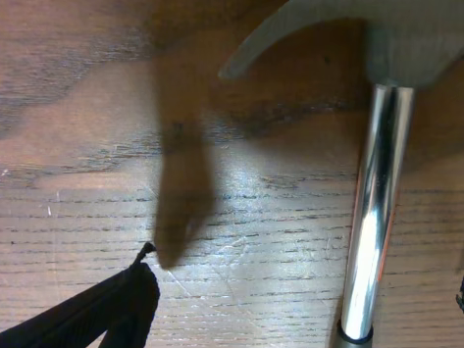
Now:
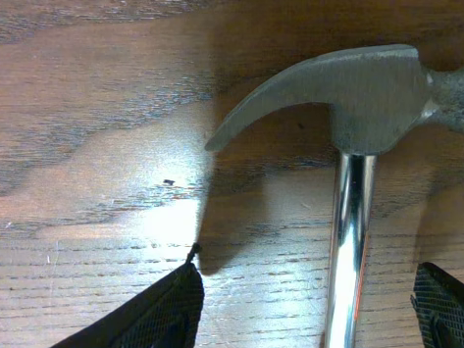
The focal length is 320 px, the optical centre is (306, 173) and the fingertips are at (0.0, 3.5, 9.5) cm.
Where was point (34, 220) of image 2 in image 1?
[32, 167]
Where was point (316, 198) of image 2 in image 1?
[340, 146]
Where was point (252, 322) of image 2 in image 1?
[265, 283]
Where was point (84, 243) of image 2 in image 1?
[87, 194]
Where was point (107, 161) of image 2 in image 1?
[108, 100]
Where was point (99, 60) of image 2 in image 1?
out of view
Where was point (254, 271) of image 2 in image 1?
[269, 228]
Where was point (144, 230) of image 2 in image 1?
[151, 181]
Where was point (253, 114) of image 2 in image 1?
[277, 32]
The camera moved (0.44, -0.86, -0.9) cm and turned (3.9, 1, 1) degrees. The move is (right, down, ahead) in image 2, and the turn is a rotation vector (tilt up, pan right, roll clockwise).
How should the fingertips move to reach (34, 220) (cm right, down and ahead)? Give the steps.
Match in image 1: (32, 167)
Lens distortion: small
With the camera's turn undone = (32, 167) rotated by (-3.9, -1, -1) degrees = (22, 194)
Disparity in y = 194 - 220 = -26 px
Pixels from centre = 194 - 173 = 21 px
Depth = (focal length * move down - pixels from centre * move ahead) / disparity = (320 * (-0.86) - 21 * (-0.9)) / (-26) = (-275.2 - (-18.9)) / (-26) = -256.3 / (-26) = 9.9 cm
Right of the camera = (x - centre x) * depth / focal length = (34 - 306) * 9.9 / 320 = -8.4 cm
Down from the camera = (y - centre y) * depth / focal length = (220 - 173) * 9.9 / 320 = 1.5 cm
Offset = (right, down, depth) - fingertips = (-8.4, 1.5, 9.9) - (0.0, 3.5, 9.5) = (-8.4, -2.0, 0.4) cm
Between the fingers? no
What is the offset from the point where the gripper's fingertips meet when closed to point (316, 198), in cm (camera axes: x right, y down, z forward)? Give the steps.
Match in image 1: (340, 146)
Lens distortion: small
With the camera's turn undone = (340, 146) rotated by (-3.9, -1, -1) degrees = (334, 167)
Disparity in y = 167 - 198 = -31 px
Pixels from centre = 167 - 173 = -6 px
Depth = (focal length * move down - pixels from centre * move ahead) / disparity = (320 * (-0.86) - (-6) * (-0.9)) / (-31) = (-275.2 - 5.4) / (-31) = -280.6 / (-31) = 9.1 cm
Right of the camera = (x - centre x) * depth / focal length = (316 - 306) * 9.1 / 320 = 0.3 cm
Down from the camera = (y - centre y) * depth / focal length = (198 - 173) * 9.1 / 320 = 0.7 cm
Offset = (right, down, depth) - fingertips = (0.3, 0.7, 9.1) - (0.0, 3.5, 9.5) = (0.3, -2.8, -0.4) cm
Between the fingers? no
